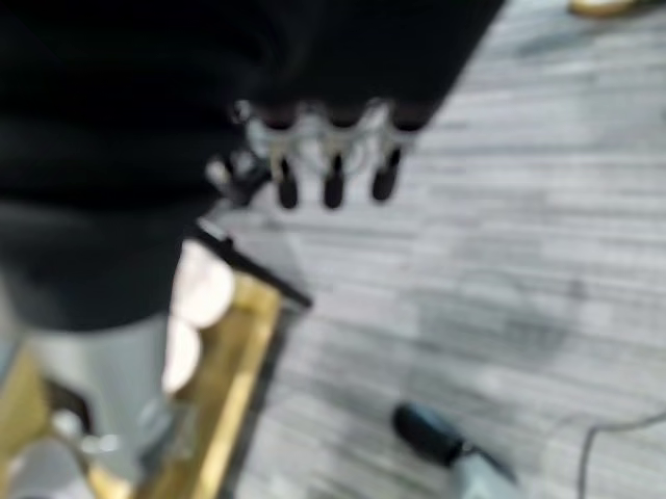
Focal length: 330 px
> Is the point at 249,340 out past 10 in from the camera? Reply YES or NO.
YES
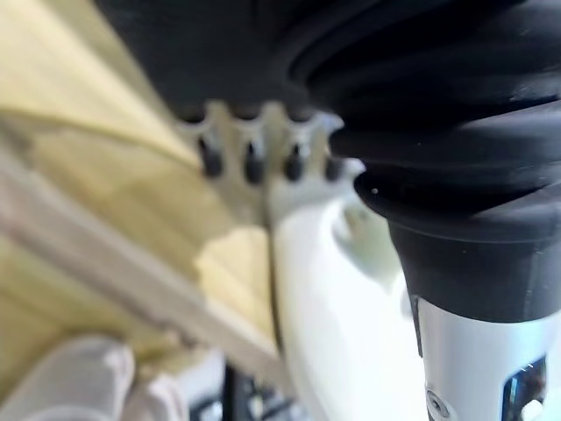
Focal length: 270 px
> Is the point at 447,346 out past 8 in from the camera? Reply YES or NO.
NO
